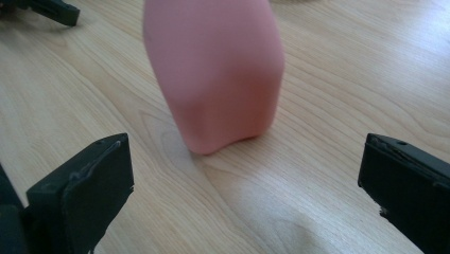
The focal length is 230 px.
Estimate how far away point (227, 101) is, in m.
0.121
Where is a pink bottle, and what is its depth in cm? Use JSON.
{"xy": [212, 41], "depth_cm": 9.9}
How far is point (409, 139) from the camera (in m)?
0.159
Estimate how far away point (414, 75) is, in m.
0.189
